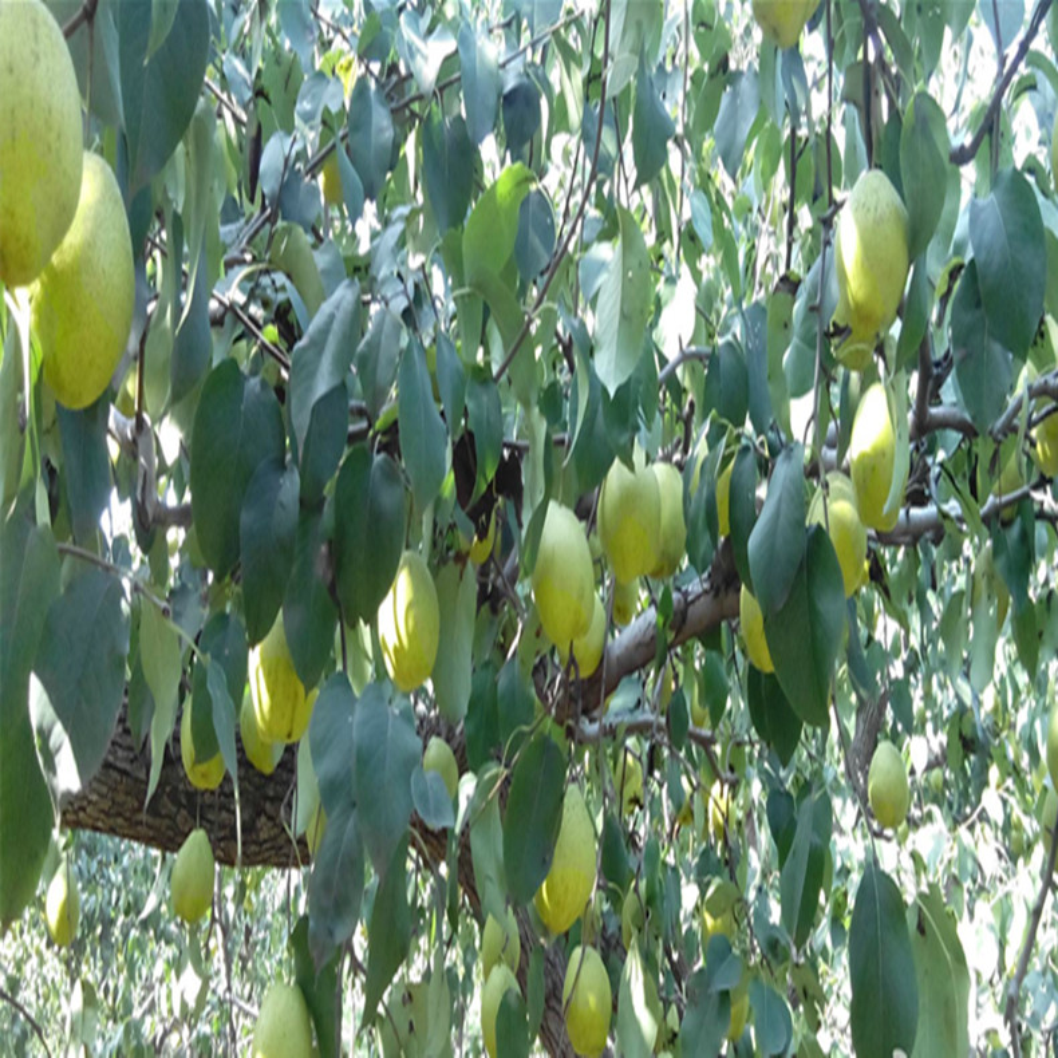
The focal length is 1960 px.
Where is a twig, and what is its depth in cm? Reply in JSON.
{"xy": [117, 573], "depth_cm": 82.9}
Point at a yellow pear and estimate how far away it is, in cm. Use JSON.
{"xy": [87, 292], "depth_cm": 71.1}
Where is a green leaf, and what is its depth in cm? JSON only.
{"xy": [78, 681], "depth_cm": 79.4}
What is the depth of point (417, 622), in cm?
109.8
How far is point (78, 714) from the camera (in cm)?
79.0
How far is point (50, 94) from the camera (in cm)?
64.3
